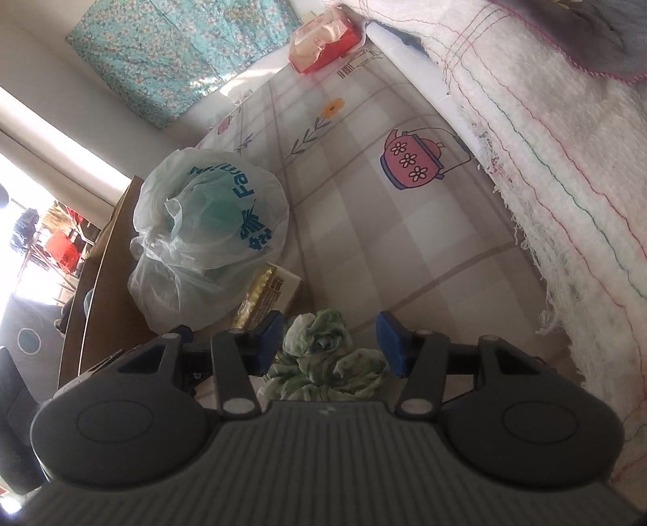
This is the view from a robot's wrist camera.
- distance from camera to the spot at (108,243): 331 millimeters
- larger camera distance the spot at (254,59) or the spot at (538,172): the spot at (254,59)
- the spot at (392,292) depth from viewpoint: 184 millimeters
